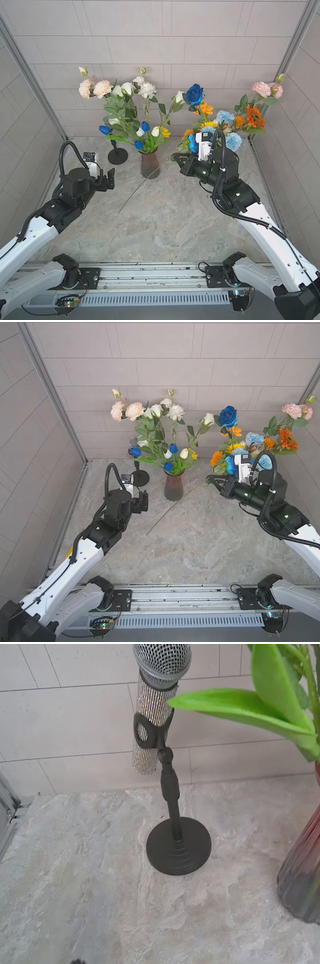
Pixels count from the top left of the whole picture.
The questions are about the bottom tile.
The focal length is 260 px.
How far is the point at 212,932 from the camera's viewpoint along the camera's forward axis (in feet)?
1.119

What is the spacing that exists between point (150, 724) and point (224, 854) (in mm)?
234

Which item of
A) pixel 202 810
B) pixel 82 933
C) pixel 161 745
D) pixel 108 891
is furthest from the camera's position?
pixel 202 810

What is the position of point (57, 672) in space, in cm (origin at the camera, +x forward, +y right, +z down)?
(47.6, -15.8, -19.7)

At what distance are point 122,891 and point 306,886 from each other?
0.271 m

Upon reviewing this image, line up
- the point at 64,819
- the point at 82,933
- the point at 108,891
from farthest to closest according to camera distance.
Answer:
the point at 64,819 → the point at 108,891 → the point at 82,933

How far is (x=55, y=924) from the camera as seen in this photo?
1.307 feet

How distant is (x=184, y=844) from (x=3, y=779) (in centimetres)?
40.3

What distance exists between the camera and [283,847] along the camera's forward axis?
0.412 m

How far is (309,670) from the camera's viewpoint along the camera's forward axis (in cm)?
17.8

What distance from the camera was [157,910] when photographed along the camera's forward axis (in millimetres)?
381

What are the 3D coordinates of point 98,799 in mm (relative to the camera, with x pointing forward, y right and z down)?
(577, -120, -5)

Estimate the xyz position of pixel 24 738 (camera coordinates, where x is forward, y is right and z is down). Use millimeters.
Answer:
(554, -243, -111)

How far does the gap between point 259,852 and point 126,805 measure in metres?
0.280

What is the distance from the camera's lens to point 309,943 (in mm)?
302

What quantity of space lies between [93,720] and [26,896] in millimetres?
301

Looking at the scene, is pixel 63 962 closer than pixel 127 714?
Yes

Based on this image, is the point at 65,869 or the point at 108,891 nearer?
the point at 108,891

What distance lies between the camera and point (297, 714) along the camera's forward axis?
0.163 meters

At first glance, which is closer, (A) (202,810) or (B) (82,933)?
(B) (82,933)

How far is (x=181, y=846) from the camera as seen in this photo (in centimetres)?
43.5

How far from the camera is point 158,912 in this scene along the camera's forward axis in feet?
1.241

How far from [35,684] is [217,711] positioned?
421 millimetres
